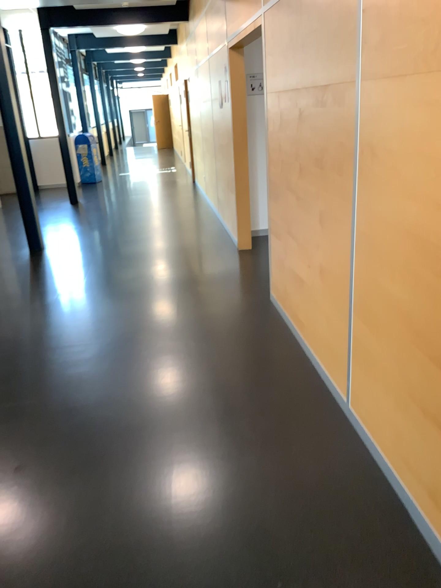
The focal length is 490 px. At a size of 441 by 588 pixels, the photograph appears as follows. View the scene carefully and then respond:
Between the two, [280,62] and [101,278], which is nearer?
[280,62]

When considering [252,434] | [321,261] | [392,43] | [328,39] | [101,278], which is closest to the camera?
[392,43]

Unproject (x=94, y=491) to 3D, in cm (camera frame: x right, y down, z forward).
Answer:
(-54, 88, 212)

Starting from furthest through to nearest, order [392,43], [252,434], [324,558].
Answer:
[252,434] → [324,558] → [392,43]

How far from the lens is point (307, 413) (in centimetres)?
257

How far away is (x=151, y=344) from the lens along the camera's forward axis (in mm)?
3471

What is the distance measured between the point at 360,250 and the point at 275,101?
4.71ft

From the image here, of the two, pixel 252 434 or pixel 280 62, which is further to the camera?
pixel 280 62

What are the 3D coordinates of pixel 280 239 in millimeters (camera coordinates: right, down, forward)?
(402, -322, 3260)

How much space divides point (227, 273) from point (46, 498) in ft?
10.0

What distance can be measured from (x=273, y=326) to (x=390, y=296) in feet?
6.09

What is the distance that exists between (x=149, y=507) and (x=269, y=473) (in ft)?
1.74

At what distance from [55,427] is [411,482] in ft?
5.75

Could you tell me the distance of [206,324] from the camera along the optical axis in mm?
3764

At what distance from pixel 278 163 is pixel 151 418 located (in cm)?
172

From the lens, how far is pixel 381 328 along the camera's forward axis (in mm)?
1939

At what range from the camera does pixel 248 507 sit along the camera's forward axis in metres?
1.99

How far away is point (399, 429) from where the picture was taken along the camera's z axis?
1.84m

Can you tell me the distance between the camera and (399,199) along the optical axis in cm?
167

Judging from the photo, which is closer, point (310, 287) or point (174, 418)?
point (174, 418)

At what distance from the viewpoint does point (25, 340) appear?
3.69 metres

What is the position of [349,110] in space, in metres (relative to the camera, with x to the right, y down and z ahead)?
(0.52, -0.72, 1.99)

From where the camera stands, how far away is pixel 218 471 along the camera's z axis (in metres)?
2.19
